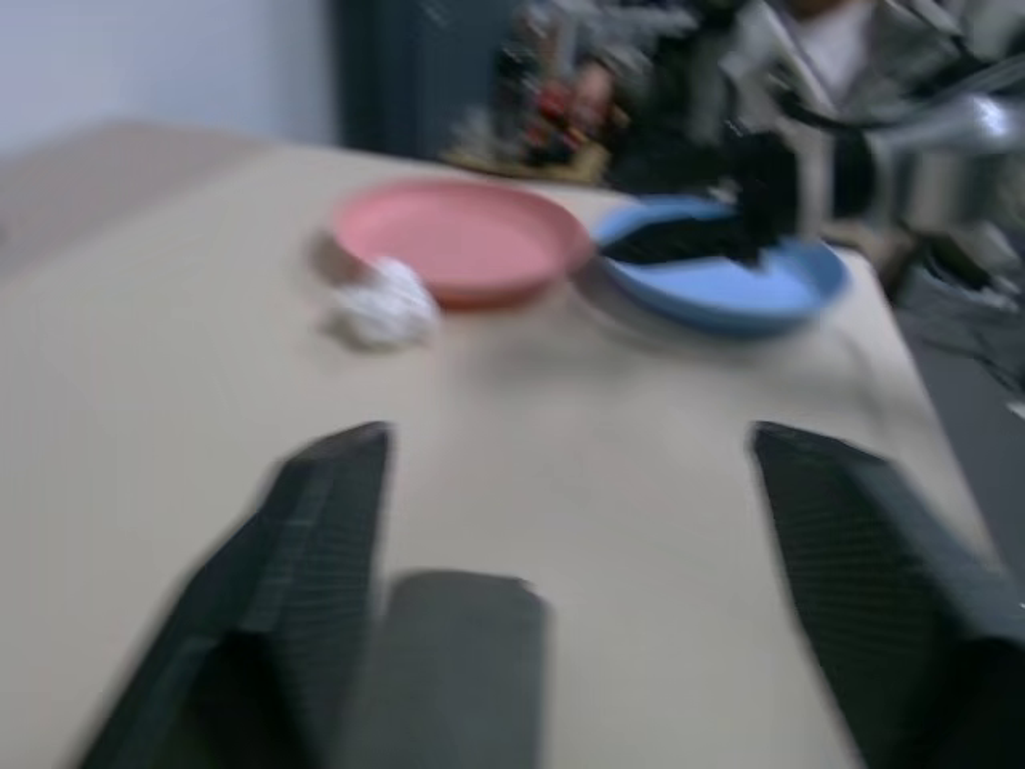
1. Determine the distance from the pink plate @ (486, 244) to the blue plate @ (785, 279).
237 mm.
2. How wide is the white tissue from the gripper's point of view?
52 mm.
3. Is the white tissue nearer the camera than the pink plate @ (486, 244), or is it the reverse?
The white tissue.
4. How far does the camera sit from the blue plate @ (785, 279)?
498 mm.
